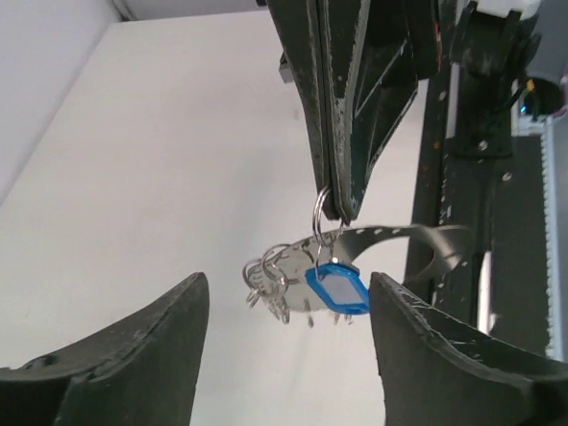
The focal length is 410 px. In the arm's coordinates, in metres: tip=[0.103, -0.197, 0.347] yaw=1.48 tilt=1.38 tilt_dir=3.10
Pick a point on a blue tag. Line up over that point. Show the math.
Blue tag: pixel (336, 286)
Spot straight below the gripper: (365, 397)
Error right in the picture: about 0.014 m (as if seen from straight overhead; perspective puts the point's pixel left of the landing spot)
Error up in the picture: about 0.007 m
Picture right, in the arm's axes = (cos(yaw), sin(yaw)) = (cos(1.48), sin(1.48)) = (0.091, 0.996)
Picture up, in the arm's axes = (-sin(yaw), cos(yaw)) = (-0.996, 0.091)
Move = error right * picture right + error up * picture up = 0.014 * (0.091, 0.996) + 0.007 * (-0.996, 0.091) = (-0.006, 0.015) m
New position = tip + move = (0.103, -0.197) + (-0.006, 0.015) = (0.097, -0.182) m
Length of the move = sqrt((-0.006)^2 + 0.015^2) = 0.016 m
Lined up before the move (within 0.02 m)? 0.016 < 0.02, so yes
